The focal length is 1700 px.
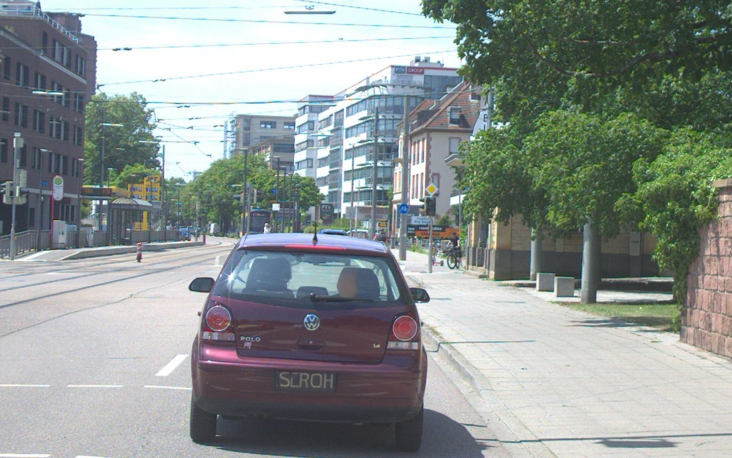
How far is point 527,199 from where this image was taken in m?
51.3

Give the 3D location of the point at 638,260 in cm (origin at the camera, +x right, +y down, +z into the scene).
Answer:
(922, 104, 5754)

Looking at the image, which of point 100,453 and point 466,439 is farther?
point 466,439

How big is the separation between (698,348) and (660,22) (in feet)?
25.2

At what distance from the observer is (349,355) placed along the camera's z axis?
36.0 feet

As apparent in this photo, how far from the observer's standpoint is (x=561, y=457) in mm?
11817

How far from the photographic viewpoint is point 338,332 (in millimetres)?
10960

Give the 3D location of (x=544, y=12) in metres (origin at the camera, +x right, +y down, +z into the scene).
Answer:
(2.65, -3.21, 25.39)

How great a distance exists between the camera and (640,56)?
27880 millimetres

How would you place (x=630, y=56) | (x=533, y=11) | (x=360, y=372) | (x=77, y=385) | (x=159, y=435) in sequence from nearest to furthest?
(x=360, y=372), (x=159, y=435), (x=77, y=385), (x=533, y=11), (x=630, y=56)

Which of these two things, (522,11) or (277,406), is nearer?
(277,406)

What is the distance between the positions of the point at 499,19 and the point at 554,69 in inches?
57.1

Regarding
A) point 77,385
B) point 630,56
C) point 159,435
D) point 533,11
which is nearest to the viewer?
point 159,435

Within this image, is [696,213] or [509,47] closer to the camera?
[696,213]

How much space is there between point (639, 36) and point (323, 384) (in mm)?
19688

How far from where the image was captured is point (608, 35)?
28.1 metres

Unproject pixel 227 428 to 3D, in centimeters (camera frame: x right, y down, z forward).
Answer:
(-99, 141, 1212)

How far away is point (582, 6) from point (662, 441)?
547 inches

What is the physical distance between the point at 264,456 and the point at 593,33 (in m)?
15.4

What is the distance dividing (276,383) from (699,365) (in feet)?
29.9

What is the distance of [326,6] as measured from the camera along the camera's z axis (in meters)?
56.7

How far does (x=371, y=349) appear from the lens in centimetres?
1095

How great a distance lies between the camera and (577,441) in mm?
12785
